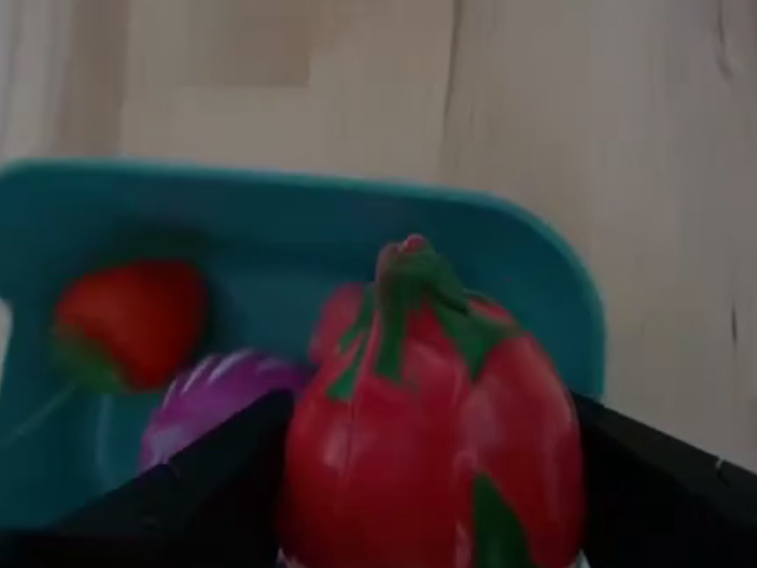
**If only the red strawberry at (x=129, y=324) can be moved, which way, right or left, should it go in the camera image to line up with the gripper?**
right

**Which side border of the image, right or left, has less space between it and the purple spiky ball at (x=216, y=396)?**
left

**To drag the purple spiky ball at (x=216, y=396) toward the centre of the photo, which way should it be pulled, right or left?**
right

